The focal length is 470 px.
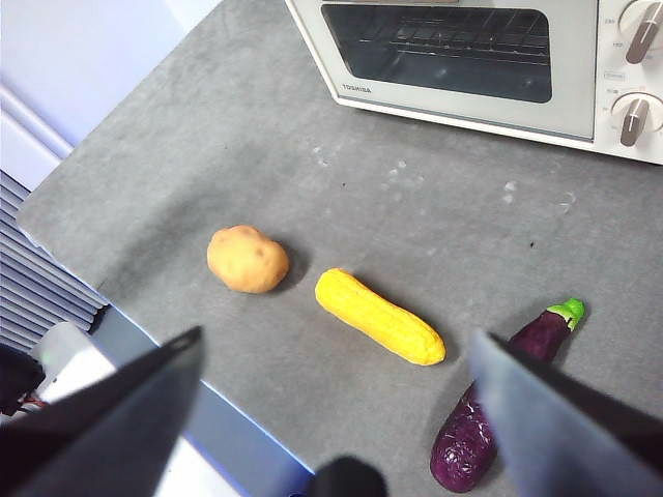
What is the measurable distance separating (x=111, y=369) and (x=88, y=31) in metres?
1.12

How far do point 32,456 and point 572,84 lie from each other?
396mm

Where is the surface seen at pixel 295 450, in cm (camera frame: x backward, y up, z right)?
(-38.0, -16.6, -3.6)

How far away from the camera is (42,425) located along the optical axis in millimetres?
77

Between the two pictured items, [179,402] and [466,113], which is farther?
[466,113]

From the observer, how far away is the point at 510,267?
397 mm

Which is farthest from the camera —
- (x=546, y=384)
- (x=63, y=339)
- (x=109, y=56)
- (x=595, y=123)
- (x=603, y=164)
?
(x=109, y=56)

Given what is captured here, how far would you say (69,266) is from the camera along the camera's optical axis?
0.63 metres

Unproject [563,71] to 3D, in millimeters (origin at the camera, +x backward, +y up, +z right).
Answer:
(-353, 131, 167)

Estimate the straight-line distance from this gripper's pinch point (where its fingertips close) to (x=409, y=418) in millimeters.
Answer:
256

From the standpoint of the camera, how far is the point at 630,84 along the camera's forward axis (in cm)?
32.5

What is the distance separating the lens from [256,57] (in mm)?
750

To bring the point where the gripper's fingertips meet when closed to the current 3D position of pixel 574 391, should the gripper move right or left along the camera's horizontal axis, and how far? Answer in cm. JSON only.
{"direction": "right", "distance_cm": 4.7}

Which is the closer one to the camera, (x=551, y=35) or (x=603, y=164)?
(x=551, y=35)

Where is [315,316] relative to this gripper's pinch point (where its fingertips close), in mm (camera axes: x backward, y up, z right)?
(-310, -40, -23)

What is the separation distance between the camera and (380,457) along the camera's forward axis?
1.160ft

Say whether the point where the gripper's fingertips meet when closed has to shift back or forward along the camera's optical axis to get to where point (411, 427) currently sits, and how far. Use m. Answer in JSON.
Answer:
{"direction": "forward", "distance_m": 0.223}

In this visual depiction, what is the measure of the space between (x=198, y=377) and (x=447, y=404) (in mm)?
274

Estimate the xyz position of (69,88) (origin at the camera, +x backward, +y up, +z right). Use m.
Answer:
(-1.329, 0.449, -0.764)

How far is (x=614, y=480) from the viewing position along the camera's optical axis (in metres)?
0.08

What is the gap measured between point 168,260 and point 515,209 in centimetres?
39.5

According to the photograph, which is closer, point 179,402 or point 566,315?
point 179,402

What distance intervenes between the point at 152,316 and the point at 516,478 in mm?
485

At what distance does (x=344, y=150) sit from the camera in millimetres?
555

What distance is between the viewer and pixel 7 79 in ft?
4.07

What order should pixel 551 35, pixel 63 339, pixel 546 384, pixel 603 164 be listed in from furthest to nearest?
1. pixel 63 339
2. pixel 603 164
3. pixel 551 35
4. pixel 546 384
